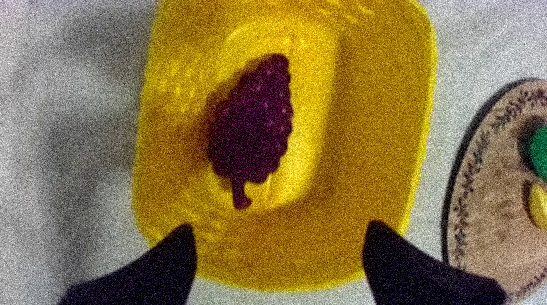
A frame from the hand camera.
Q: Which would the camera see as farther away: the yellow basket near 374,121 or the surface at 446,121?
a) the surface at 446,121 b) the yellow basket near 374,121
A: a) the surface at 446,121
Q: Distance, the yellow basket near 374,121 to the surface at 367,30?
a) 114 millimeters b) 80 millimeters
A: b) 80 millimeters
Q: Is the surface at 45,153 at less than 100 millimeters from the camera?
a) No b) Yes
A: a) No
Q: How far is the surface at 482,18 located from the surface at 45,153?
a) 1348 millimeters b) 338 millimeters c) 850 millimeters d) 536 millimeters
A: d) 536 millimeters
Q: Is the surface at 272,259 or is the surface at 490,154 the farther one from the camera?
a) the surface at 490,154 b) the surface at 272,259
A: a) the surface at 490,154
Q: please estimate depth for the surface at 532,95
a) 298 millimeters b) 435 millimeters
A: a) 298 millimeters
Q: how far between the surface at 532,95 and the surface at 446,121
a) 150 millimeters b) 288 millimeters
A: a) 150 millimeters
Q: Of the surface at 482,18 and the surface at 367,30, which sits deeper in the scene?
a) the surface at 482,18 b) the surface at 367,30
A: a) the surface at 482,18
